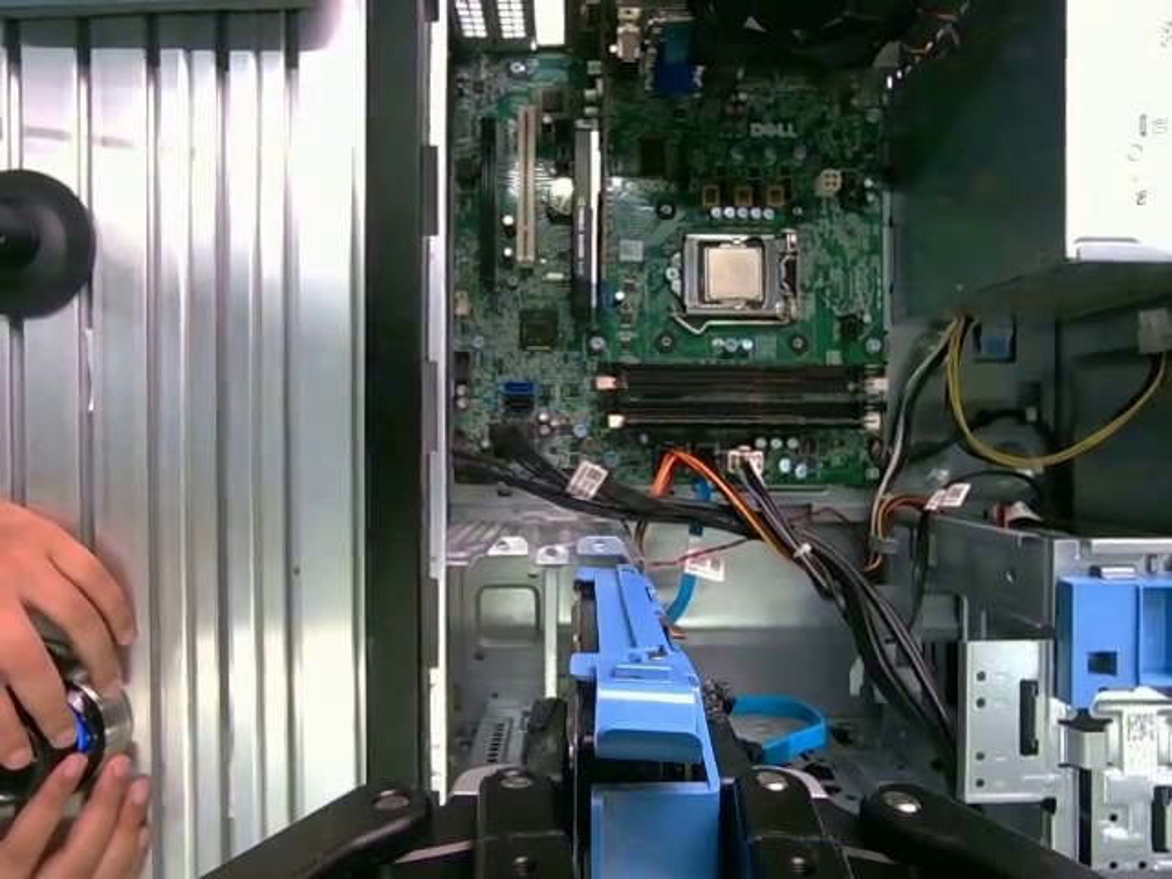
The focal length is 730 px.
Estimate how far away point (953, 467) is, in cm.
41.4
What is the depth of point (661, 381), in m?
0.401
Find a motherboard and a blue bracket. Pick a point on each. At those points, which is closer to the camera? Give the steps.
Motherboard: at (669, 238), depth ≈ 40.7 cm
Blue bracket: at (652, 828), depth ≈ 11.7 cm
Comparison: 11.7 < 40.7
Answer: blue bracket
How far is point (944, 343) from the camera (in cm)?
40.1
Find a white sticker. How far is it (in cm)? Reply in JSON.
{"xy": [588, 477], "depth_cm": 33.8}
